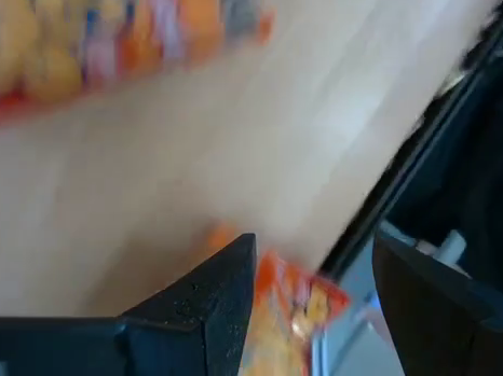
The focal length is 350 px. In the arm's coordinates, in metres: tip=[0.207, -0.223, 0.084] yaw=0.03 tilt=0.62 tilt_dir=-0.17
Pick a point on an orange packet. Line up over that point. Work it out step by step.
Orange packet: pixel (294, 305)
Spot straight below the gripper: (200, 160)
Gap right in the image ≈ 0.031 m
Gap up in the image ≈ -0.086 m
Image right, in the arm's axes = (cos(yaw), sin(yaw)) = (cos(0.03), sin(0.03)) = (1.000, 0.030)
Image up, in the arm's axes = (-sin(yaw), cos(yaw)) = (-0.030, 1.000)
Move = gap right · image right + gap up · image up = 0.031 · (1.000, 0.030) + (-0.086) · (-0.030, 1.000) = (0.034, -0.085) m
Goal = tip + move = (0.207, -0.223) + (0.034, -0.085) = (0.241, -0.308) m
Length of the move = √(0.034² + (-0.085)²) = 0.092 m
Lined up already (within 0.02 m)? 0.092 ≥ 0.02, so no
